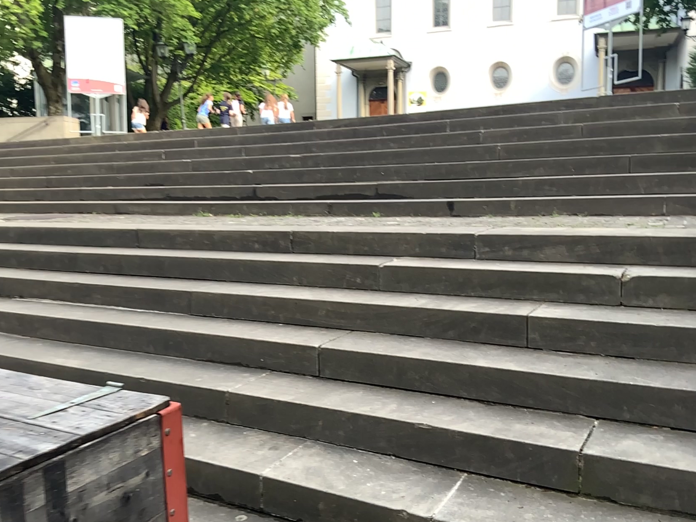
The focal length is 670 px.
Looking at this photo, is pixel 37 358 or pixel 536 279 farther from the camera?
pixel 37 358

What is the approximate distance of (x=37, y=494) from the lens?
1280 mm

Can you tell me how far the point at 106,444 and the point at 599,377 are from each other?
176cm

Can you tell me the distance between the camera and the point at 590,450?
7.27 ft

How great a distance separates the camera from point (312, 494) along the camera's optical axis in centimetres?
232

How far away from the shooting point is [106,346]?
3564 mm

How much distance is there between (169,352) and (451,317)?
140cm

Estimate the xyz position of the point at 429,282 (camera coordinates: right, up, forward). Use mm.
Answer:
(408, -110, 3400)

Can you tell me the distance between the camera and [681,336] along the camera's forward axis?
8.43 feet

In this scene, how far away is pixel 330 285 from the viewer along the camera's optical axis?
12.0 feet

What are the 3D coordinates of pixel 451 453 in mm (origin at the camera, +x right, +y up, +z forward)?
(368, -686, 2418)

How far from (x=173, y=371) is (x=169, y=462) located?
1.64 metres

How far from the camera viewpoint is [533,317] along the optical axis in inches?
115

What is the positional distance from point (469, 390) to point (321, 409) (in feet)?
1.93

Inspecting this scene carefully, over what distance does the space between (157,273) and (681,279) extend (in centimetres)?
296

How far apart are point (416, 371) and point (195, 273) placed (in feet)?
6.05

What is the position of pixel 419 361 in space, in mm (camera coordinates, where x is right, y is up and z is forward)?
(303, -427, 2864)

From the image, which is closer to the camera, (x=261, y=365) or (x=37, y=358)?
(x=261, y=365)

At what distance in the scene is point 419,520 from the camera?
2.13m

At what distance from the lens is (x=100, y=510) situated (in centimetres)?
141
